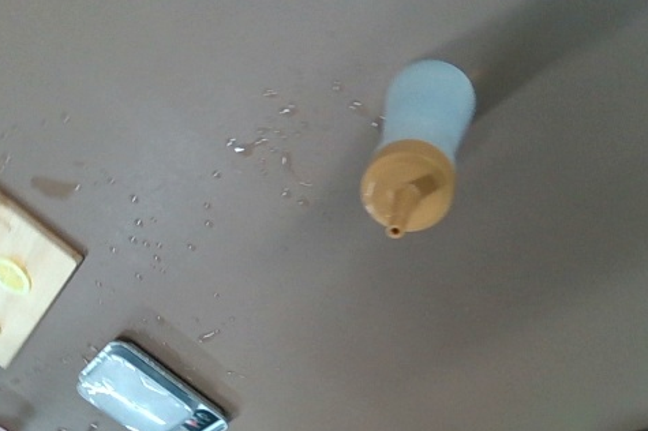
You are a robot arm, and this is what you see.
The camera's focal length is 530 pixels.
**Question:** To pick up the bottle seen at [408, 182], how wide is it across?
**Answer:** 4.9 cm

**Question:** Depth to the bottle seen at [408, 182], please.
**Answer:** 30.3 cm

